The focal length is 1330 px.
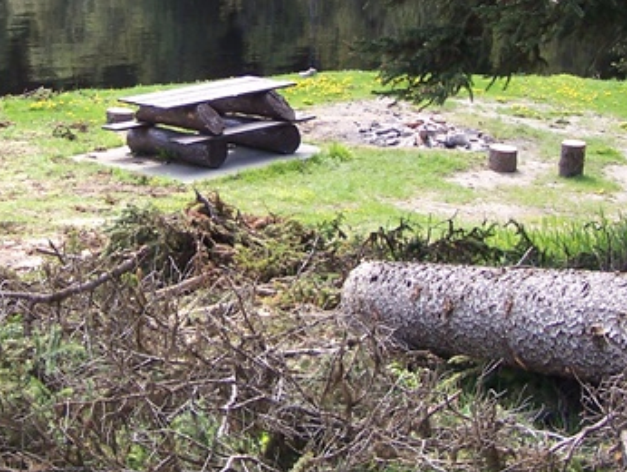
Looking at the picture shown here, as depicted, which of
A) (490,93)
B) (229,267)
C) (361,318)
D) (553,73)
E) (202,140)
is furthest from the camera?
(553,73)

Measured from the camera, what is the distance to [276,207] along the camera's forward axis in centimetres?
1308

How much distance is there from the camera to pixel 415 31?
9.24 meters

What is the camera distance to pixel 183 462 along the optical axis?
18.2 feet

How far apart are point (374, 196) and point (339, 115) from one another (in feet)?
15.2

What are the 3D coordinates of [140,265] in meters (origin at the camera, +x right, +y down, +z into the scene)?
(-1.03, 0.18, 7.87)

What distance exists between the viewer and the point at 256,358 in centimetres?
600

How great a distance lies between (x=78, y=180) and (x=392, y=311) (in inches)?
316

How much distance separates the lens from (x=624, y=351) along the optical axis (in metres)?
5.86

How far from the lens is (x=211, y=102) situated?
15.1 meters

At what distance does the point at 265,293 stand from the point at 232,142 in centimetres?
736

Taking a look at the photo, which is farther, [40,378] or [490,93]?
[490,93]

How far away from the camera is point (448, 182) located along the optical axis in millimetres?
14724

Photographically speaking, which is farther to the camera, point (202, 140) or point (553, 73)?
point (553, 73)

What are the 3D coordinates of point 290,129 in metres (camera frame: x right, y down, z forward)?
(-0.27, -1.24, 15.55)

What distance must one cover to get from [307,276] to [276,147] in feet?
24.0

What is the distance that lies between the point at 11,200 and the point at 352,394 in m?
8.00

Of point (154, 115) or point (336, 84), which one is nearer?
point (154, 115)

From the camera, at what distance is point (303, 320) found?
24.4ft

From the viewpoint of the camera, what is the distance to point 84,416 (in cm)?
576

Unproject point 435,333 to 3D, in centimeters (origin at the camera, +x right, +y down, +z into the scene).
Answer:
(60, 47, 666)

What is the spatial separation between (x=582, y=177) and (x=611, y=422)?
32.9ft

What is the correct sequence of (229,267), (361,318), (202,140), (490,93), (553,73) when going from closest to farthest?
1. (361,318)
2. (229,267)
3. (202,140)
4. (490,93)
5. (553,73)
